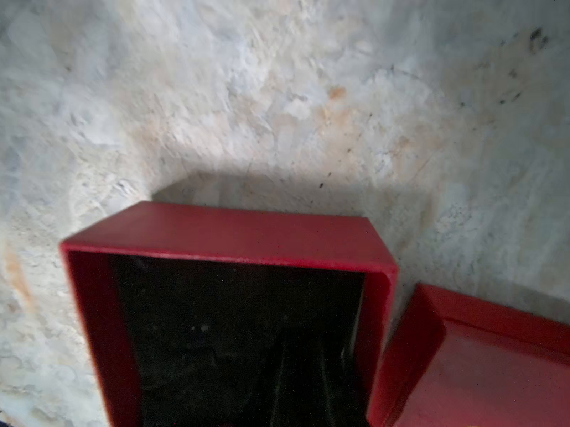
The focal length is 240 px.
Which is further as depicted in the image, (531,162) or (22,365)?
(22,365)

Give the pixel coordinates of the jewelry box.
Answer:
(229,237)

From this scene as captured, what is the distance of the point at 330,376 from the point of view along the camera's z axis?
0.234 ft

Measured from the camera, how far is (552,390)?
73 millimetres

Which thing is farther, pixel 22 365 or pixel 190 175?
pixel 22 365

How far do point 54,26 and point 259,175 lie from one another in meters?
0.07

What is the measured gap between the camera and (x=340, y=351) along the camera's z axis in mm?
86

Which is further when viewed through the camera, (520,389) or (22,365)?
(22,365)

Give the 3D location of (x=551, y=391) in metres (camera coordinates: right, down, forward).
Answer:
(0.086, 0.054, 0.074)

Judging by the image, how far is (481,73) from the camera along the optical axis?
6.6cm

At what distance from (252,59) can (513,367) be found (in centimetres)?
11.9

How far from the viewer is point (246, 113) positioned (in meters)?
0.08

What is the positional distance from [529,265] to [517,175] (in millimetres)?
34

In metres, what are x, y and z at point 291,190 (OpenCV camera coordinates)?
(0.003, -0.008, 0.082)

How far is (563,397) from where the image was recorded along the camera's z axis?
0.07 m

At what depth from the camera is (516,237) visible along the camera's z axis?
3.14 inches

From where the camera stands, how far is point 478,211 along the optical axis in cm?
7.8

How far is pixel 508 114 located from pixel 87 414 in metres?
0.22
